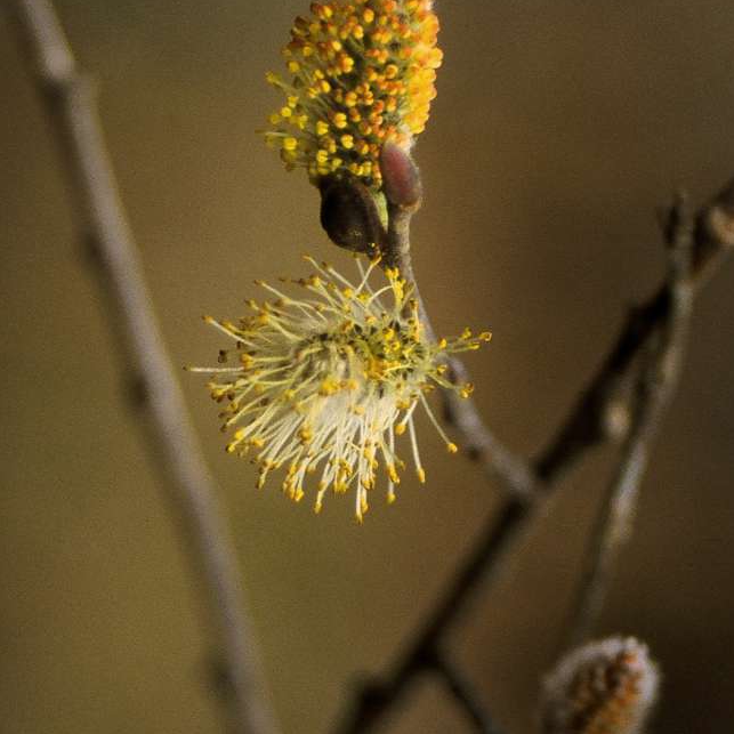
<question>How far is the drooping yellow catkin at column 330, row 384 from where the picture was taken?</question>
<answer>16.2 centimeters</answer>
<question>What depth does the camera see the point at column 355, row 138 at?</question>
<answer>14.7 centimeters</answer>
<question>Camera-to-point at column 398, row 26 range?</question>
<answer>14.4 centimeters</answer>
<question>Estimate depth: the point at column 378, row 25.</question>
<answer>14.4 centimeters</answer>
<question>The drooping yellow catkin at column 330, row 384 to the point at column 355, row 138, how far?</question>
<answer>2.6 centimeters</answer>
